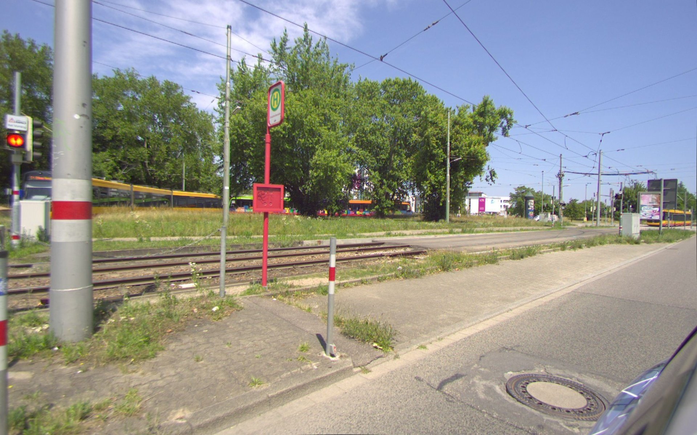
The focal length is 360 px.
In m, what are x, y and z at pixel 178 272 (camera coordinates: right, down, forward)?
(-3.45, 1.20, 7.53)

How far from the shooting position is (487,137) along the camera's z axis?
41374mm

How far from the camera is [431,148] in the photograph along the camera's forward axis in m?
35.8

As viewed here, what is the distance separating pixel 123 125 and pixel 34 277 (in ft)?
199

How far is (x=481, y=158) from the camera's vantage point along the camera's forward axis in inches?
1344

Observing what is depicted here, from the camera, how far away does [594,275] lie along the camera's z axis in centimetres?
907

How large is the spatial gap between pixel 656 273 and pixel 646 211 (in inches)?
823

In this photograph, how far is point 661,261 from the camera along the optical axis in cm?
1247

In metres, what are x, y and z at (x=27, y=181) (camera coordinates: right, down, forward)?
(-20.37, -2.00, 23.22)

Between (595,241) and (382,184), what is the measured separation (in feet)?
96.4

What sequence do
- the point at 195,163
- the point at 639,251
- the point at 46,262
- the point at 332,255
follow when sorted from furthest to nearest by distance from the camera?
the point at 195,163 → the point at 639,251 → the point at 332,255 → the point at 46,262

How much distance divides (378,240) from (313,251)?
4.58m

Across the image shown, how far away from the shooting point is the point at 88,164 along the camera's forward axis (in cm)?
5311

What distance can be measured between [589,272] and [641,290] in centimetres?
230

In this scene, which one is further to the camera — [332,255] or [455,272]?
[332,255]

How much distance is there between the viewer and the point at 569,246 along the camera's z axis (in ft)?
49.1

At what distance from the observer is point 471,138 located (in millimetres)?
34521

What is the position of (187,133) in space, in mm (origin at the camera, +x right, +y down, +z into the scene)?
(-27491, -13534, 63380)

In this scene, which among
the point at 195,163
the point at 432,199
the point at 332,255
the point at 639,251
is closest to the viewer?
the point at 332,255

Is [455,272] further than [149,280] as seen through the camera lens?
Yes

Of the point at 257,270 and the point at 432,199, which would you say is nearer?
the point at 257,270

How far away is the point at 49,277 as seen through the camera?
7.29 metres

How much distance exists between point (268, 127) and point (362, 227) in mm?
17614
